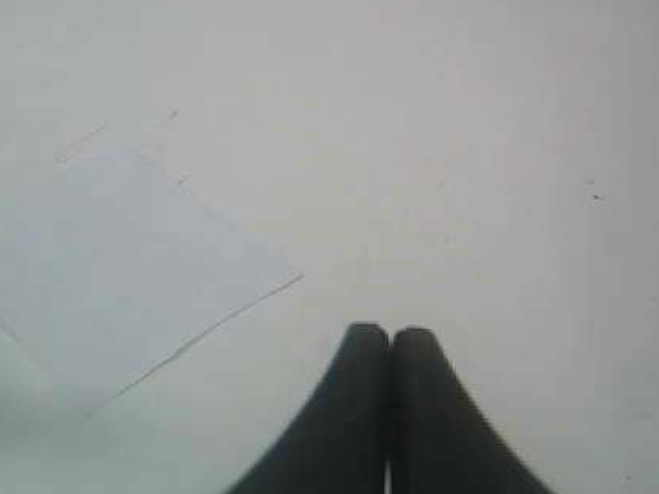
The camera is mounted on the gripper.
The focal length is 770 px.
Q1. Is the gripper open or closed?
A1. Closed, or very nearly.

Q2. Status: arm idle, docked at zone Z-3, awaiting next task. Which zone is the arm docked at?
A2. Z-3

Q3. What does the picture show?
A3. A pale square sheet, probably paper, lies on a whitish surface with a few small dark marks, and two dark gripper fingers reach in from the bottom.

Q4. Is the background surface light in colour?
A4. Yes, it's whitish.

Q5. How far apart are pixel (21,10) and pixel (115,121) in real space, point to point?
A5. About 169 millimeters

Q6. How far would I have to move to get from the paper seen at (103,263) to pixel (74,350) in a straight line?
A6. About 50 millimeters

